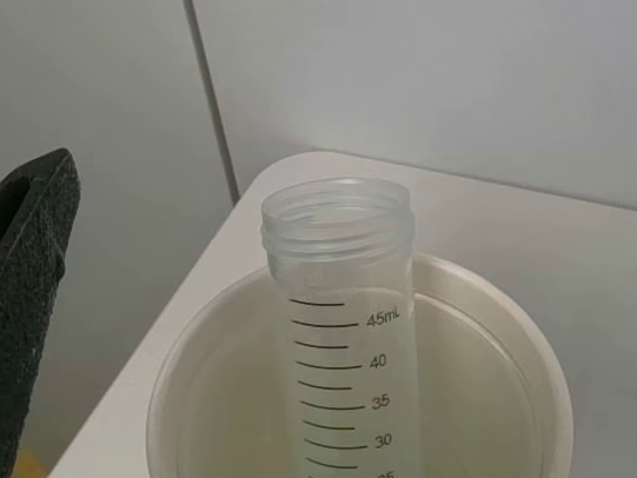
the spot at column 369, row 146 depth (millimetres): 326
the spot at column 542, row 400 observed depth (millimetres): 144
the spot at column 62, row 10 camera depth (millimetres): 345
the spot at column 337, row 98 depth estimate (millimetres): 312
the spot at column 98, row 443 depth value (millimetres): 267
